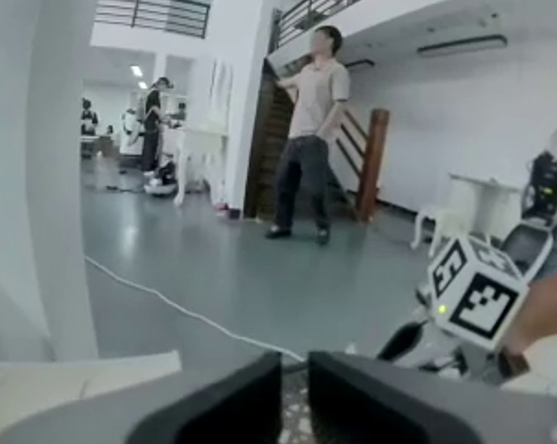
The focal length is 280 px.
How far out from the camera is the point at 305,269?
5.565 feet

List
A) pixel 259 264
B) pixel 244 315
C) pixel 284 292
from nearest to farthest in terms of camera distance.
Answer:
1. pixel 244 315
2. pixel 284 292
3. pixel 259 264

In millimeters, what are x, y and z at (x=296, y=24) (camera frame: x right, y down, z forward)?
(336, -3829, 4692)

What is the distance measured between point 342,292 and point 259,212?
1.396m

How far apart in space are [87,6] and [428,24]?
12.888ft

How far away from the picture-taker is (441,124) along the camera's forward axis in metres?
3.372

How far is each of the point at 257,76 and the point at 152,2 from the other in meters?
4.321

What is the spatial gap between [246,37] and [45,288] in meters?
2.701

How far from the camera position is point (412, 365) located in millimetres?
251

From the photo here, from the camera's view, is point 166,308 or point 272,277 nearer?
point 166,308

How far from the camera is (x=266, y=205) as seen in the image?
2.762 metres

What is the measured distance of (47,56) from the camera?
0.263 m

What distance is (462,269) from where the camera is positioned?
0.214m

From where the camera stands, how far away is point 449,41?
111.97 inches

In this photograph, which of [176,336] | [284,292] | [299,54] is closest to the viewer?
[176,336]

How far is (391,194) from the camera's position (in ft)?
13.859

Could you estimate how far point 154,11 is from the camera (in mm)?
4343

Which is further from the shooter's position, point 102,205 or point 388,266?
point 102,205

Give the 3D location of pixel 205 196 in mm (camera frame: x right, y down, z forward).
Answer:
(-869, -308, 3245)

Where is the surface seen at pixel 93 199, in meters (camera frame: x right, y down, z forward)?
(-1.802, -0.210, 2.411)

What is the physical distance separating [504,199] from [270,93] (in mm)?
2805

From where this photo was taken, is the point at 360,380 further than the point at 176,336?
No

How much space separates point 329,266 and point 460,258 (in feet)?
5.282
